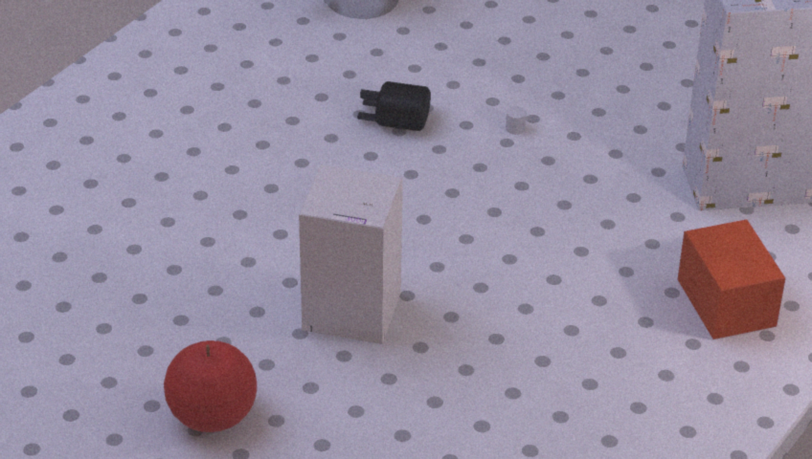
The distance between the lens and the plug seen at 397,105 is 1.85 m.
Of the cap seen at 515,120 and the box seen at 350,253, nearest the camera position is the box.
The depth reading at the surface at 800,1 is 1.66 m.
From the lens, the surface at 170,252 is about 1.74 m away.
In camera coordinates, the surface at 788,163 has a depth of 1.77 m.
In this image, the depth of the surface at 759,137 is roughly 1.74 m.
